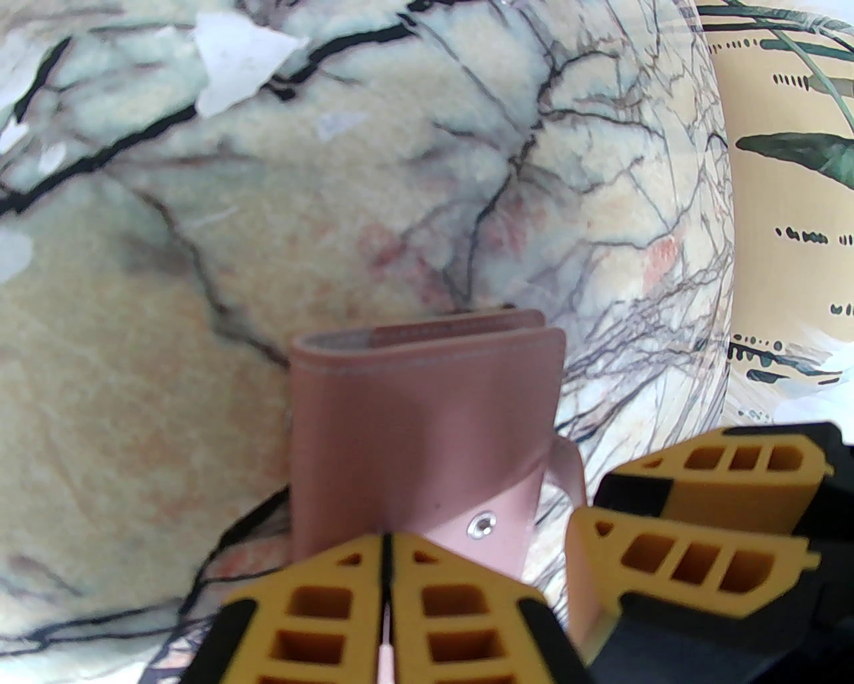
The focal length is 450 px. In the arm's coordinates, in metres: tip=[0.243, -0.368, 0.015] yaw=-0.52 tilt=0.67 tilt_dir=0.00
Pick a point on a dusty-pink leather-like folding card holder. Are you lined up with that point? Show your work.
Dusty-pink leather-like folding card holder: at (425, 426)
Going straight down, the gripper lands at: (343, 516)
Error right in the picture: about 0.008 m
Error up in the picture: about 0.028 m
Picture right, in the arm's axes = (cos(yaw), sin(yaw)) = (cos(-0.52), sin(-0.52)) = (0.868, -0.497)
Picture up, in the arm's axes = (-sin(yaw), cos(yaw)) = (0.497, 0.868)
Move = error right * picture right + error up * picture up = 0.008 * (0.868, -0.497) + 0.028 * (0.497, 0.868) = (0.021, 0.020) m
Target = tip + move = (0.243, -0.368) + (0.021, 0.020) = (0.264, -0.348) m
Distance to move = sqrt(0.021^2 + 0.020^2) = 0.029 m
Lined up (within 0.02 m)? 0.029 >= 0.02, so no
